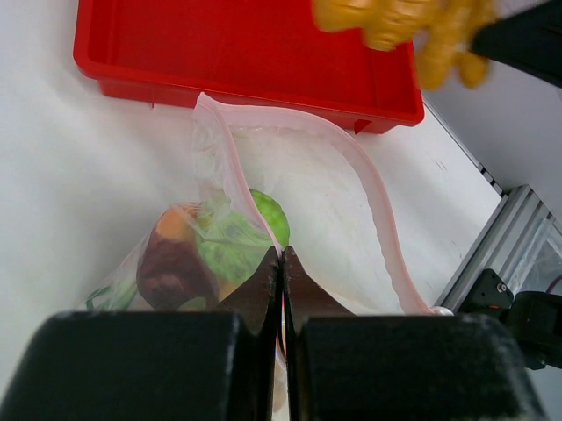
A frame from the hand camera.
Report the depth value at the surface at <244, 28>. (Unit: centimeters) 50.1 cm
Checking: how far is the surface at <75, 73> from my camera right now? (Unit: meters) 0.405 m
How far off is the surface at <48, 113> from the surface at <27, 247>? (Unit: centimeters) 15.3 cm
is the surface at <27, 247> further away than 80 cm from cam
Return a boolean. false
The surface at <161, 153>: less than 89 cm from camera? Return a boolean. true
